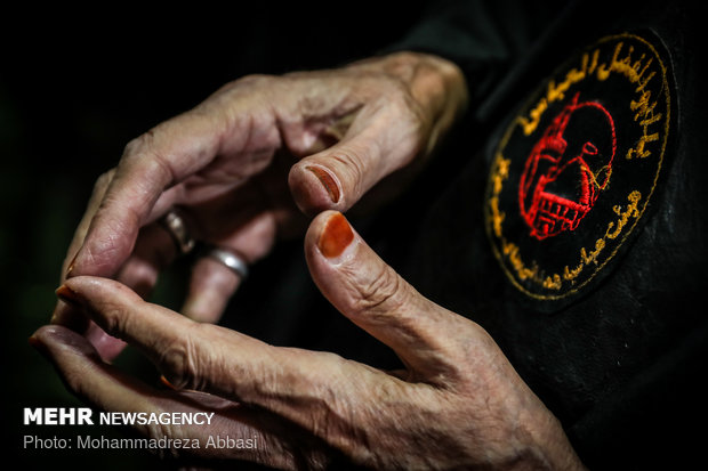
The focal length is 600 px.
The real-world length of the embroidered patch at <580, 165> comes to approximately four inches.
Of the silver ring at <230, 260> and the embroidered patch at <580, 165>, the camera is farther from the silver ring.
